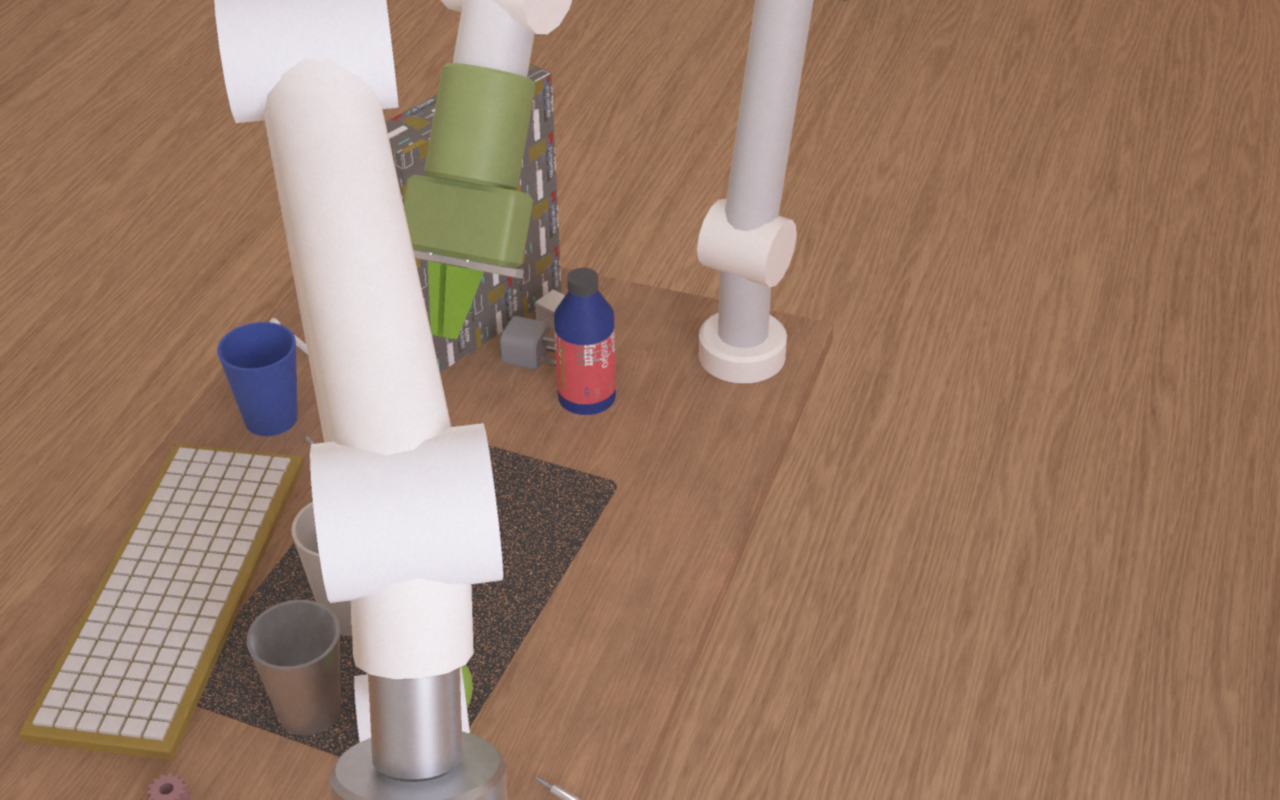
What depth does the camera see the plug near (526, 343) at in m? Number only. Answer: 1.70
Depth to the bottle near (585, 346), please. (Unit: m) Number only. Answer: 1.61
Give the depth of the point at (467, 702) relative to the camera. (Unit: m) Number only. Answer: 1.35
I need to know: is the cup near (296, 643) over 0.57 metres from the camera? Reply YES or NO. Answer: YES
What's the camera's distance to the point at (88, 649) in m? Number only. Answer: 1.41
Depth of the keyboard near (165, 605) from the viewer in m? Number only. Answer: 1.45
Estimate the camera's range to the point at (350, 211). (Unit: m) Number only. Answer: 0.76
